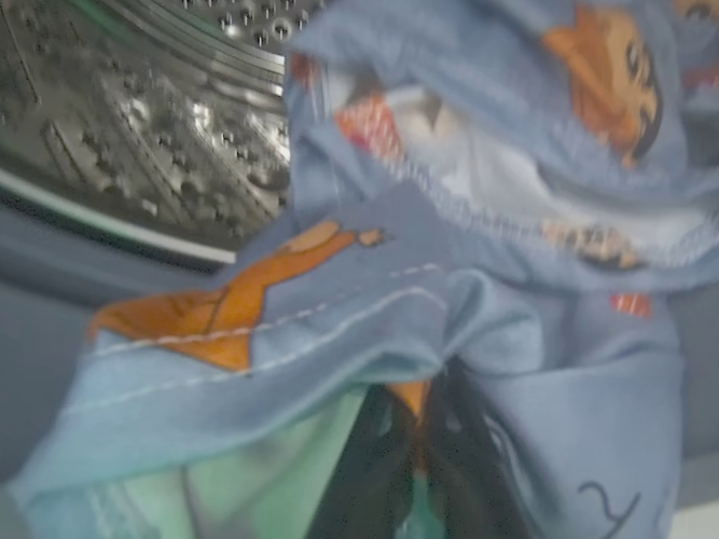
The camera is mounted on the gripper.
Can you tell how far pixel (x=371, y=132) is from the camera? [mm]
118 millimetres
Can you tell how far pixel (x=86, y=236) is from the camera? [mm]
159 millimetres
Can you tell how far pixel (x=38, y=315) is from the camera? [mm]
137 millimetres
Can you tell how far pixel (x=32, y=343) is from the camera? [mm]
133 millimetres
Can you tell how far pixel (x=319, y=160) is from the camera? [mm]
119 millimetres
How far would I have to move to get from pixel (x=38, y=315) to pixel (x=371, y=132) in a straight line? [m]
0.092 metres
